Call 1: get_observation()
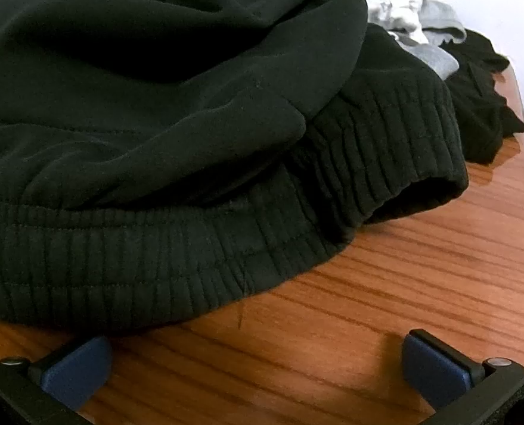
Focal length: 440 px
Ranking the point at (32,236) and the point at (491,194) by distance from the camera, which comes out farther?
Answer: the point at (491,194)
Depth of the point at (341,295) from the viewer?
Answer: roughly 17.7 cm
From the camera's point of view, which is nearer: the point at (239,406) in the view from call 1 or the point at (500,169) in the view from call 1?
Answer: the point at (239,406) in the view from call 1
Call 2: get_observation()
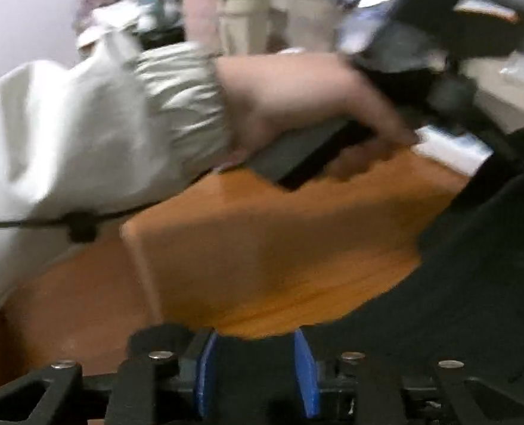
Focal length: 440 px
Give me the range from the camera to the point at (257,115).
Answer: roughly 27.2 cm
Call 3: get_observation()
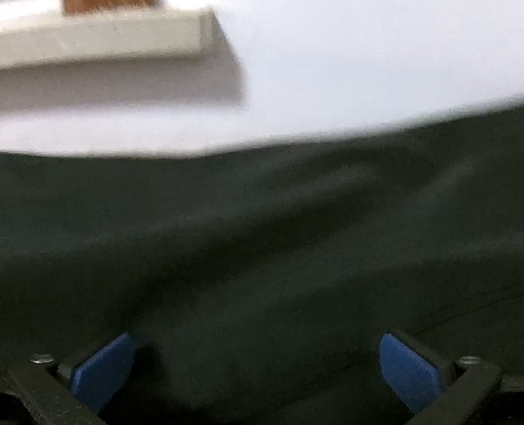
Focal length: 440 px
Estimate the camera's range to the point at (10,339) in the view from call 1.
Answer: roughly 15.6 cm
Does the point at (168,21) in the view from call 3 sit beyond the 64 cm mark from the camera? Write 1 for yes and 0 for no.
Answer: 0
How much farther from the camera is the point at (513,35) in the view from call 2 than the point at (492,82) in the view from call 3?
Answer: 14.3 cm
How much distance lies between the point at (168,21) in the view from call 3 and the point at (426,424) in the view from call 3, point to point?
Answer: roughly 27.6 cm
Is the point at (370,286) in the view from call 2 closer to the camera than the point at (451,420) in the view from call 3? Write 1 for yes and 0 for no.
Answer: 0
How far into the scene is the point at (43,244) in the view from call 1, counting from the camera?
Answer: roughly 12.3 cm
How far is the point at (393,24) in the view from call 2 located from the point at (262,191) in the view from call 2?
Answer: roughly 24.8 cm
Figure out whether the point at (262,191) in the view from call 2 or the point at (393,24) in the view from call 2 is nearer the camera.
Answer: the point at (393,24) in the view from call 2
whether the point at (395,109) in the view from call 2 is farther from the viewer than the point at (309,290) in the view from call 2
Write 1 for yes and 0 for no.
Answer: 0
